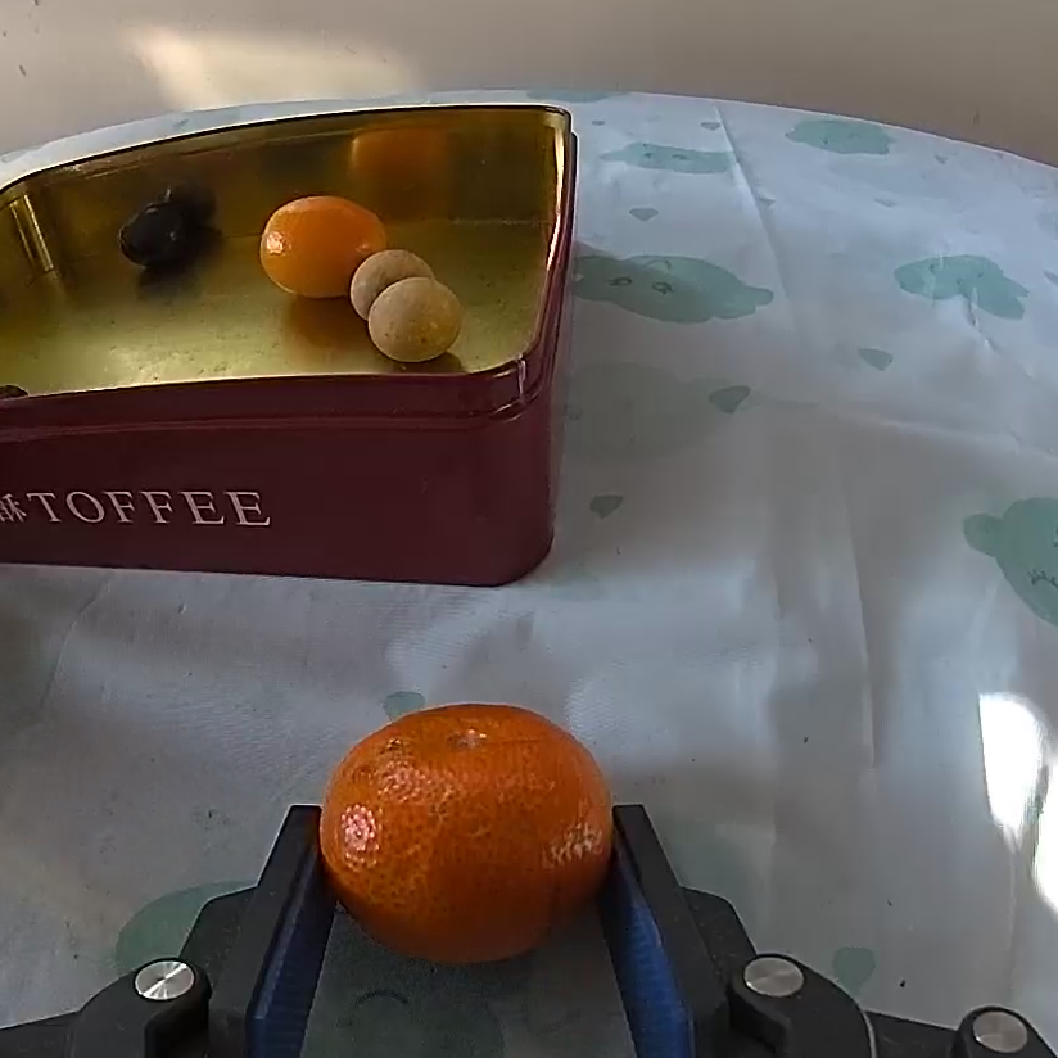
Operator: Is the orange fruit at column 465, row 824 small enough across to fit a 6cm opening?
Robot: Yes
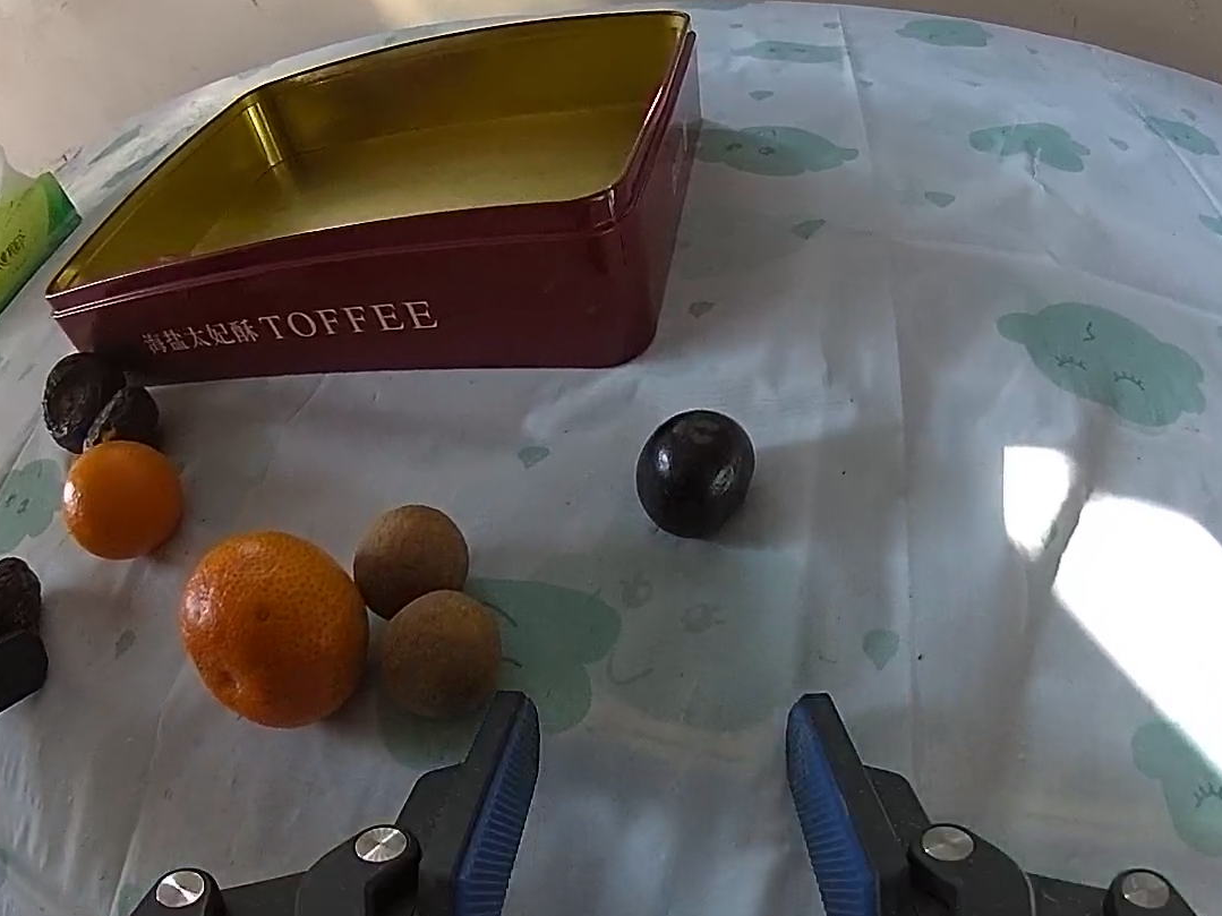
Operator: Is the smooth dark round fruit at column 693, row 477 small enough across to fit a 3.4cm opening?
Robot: Yes
